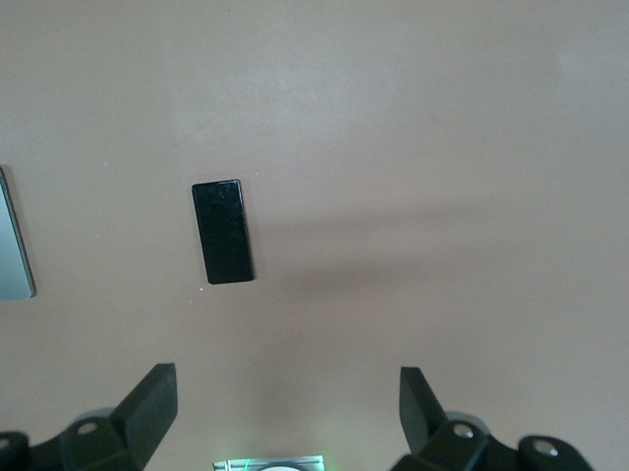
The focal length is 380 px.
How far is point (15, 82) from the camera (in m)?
0.536
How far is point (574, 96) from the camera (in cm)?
53.0
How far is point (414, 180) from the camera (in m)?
0.560
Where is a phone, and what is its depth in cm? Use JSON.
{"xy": [219, 208], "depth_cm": 56.8}
